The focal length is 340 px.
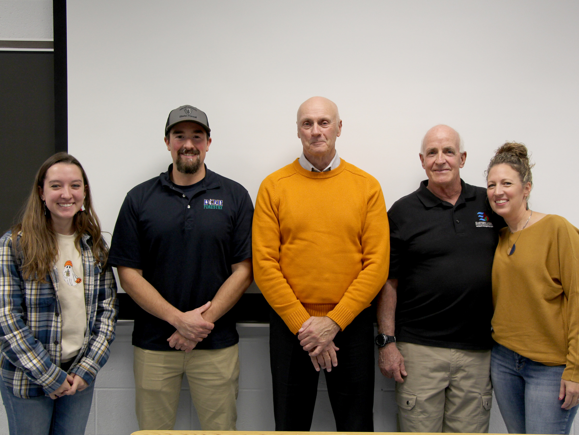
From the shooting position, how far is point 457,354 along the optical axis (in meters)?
1.55

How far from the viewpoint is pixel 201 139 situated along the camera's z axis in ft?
5.55

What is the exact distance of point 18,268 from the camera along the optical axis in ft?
4.49

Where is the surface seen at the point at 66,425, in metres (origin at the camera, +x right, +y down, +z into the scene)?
(-0.95, 0.88, 1.45)

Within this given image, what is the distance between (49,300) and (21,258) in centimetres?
20

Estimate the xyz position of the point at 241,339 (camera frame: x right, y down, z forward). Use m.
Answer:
(-0.27, 0.68, 1.90)

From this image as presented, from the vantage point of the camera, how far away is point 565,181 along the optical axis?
6.22 ft

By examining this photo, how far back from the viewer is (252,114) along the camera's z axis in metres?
1.91

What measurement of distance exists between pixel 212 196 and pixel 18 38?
1.57 m

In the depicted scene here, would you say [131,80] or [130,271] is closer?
[130,271]

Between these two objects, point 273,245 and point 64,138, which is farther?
point 64,138

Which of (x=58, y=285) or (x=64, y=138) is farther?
(x=64, y=138)

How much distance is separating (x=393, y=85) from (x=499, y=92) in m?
0.59

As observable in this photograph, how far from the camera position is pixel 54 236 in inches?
57.3

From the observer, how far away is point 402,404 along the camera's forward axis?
1606mm

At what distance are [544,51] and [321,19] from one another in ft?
4.13

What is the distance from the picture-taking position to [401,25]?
188cm

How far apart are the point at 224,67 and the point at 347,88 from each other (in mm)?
698

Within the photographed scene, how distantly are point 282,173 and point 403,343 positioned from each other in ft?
3.29

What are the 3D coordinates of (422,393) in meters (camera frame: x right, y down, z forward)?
(0.61, 0.81, 1.55)

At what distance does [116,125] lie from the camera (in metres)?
1.91
